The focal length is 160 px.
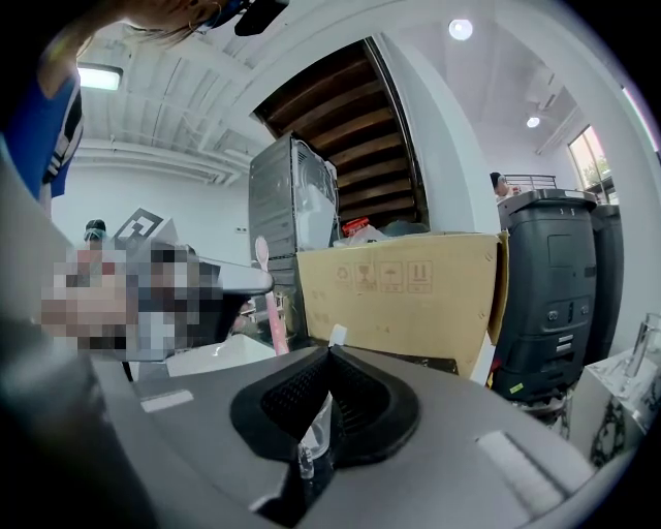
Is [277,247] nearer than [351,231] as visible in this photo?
No

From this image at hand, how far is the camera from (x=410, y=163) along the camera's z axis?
1456mm

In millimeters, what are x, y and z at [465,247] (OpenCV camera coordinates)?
(262, -40, 247)

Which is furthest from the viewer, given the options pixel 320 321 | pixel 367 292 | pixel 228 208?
pixel 228 208

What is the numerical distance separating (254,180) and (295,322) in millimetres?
1114

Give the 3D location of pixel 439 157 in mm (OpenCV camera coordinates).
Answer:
(625, -633, 677)

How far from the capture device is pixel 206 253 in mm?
1996

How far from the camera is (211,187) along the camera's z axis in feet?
6.488

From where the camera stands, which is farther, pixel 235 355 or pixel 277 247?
pixel 277 247

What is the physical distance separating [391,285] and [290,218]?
736mm

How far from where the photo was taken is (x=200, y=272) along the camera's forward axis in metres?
0.122

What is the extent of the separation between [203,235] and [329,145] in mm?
2151

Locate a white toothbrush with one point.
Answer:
(338,334)

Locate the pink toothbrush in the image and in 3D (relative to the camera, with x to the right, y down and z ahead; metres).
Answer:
[271,300], at (-0.068, 0.037, 0.170)

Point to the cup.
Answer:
(314,425)

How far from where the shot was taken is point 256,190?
3.409 feet

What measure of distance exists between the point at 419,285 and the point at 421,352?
0.577 feet

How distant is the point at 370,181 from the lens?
179.6 centimetres

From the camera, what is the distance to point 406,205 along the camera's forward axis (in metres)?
1.905

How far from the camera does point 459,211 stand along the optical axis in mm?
554
